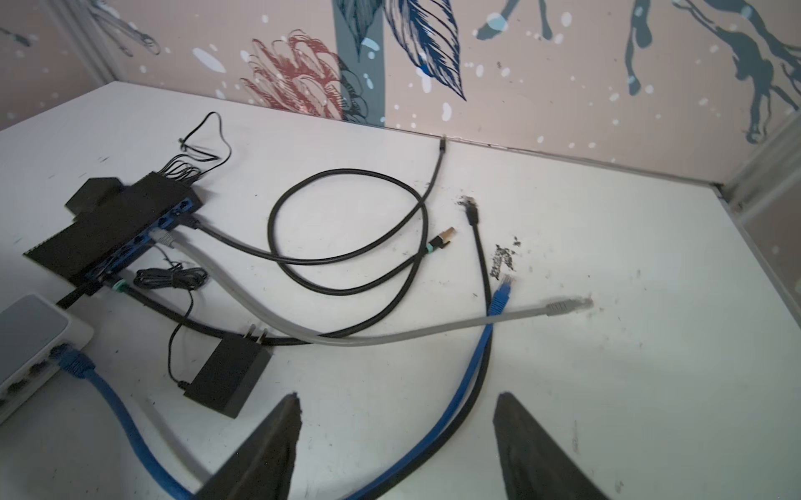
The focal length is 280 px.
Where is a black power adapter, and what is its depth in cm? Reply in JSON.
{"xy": [229, 376], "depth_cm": 21.3}
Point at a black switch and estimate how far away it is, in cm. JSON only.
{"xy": [125, 233], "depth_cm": 29.7}
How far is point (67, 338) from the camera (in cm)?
23.7
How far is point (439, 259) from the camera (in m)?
0.32
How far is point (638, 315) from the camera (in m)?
0.28
